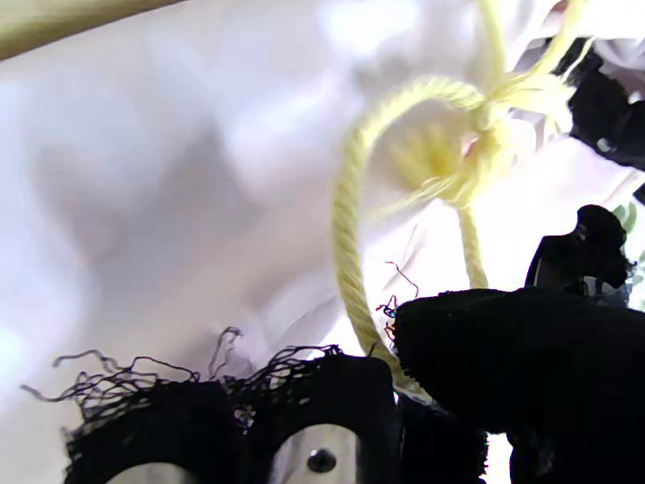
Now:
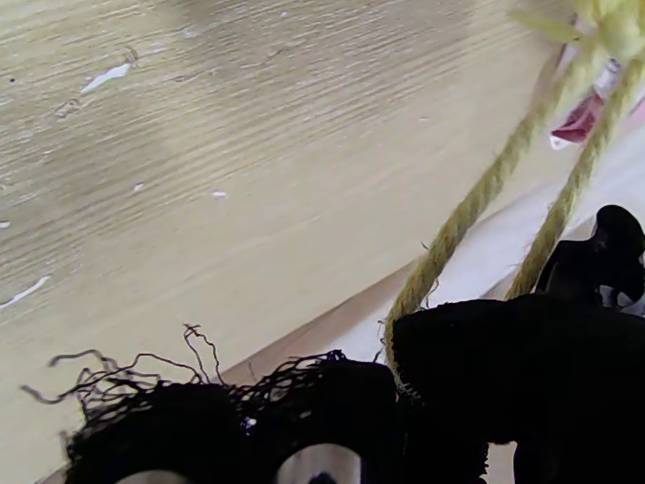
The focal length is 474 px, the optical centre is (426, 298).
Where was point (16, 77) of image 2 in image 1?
out of view
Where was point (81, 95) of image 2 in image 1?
out of view
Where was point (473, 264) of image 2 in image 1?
out of view
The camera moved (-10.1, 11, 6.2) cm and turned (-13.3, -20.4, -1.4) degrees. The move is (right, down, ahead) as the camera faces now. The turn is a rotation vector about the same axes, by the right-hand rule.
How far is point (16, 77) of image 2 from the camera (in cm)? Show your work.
In image 1: out of view, so can't triangulate
Depth by eye ~ 12.4 cm
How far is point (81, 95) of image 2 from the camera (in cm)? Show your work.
In image 1: out of view, so can't triangulate
Depth by eye ~ 13.8 cm
